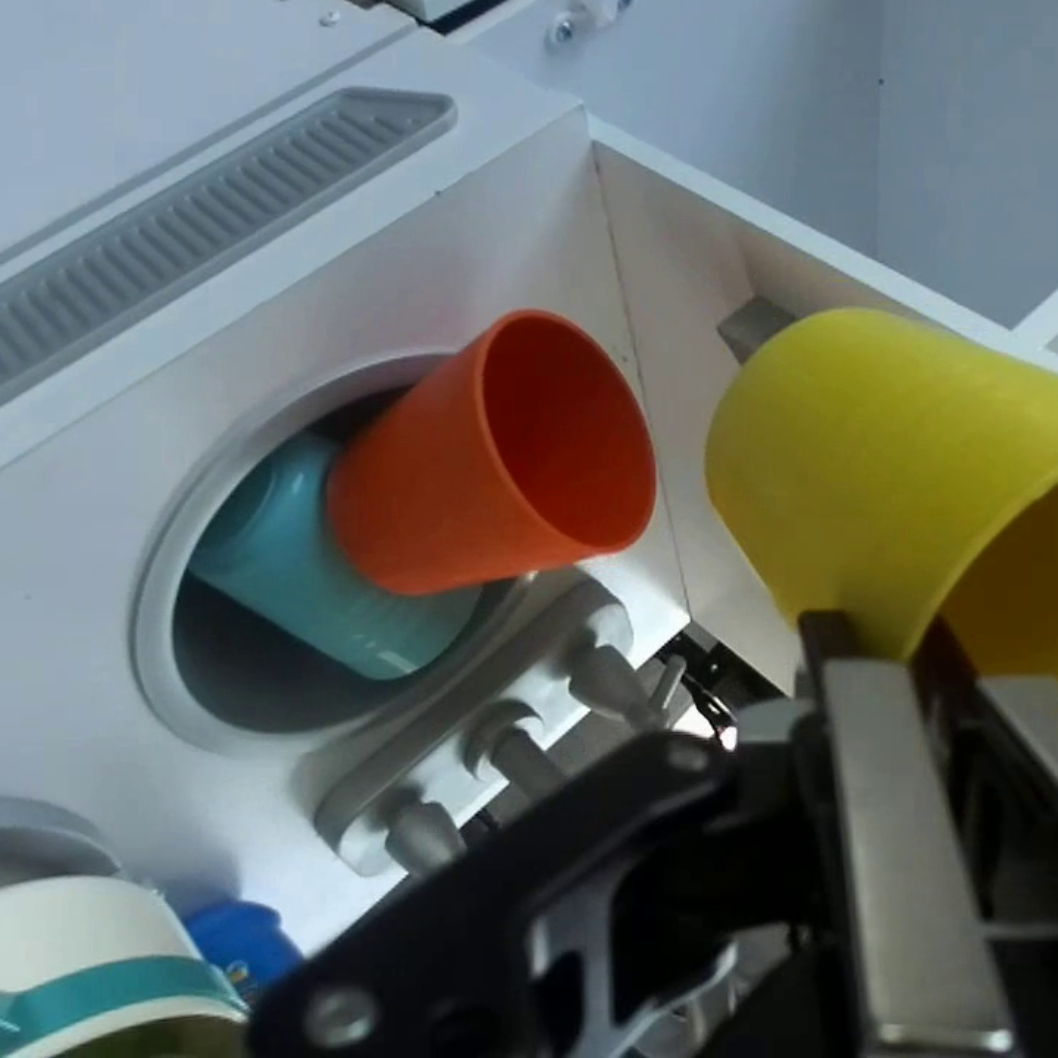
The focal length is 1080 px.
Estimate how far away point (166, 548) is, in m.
0.305
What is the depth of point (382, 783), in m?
0.428
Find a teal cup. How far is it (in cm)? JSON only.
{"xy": [271, 560], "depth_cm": 34.1}
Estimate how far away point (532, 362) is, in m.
0.328
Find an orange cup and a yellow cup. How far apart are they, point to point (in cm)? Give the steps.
Orange cup: pixel (492, 487), depth ≈ 28.7 cm
Yellow cup: pixel (936, 482), depth ≈ 14.9 cm
Offset across the image ≈ 8.6 cm
Depth offset = 28.7 - 14.9 = 13.8 cm
Total distance = √(offset across the image² + depth offset²) = √(8.6² + 13.8²) = 16.3 cm
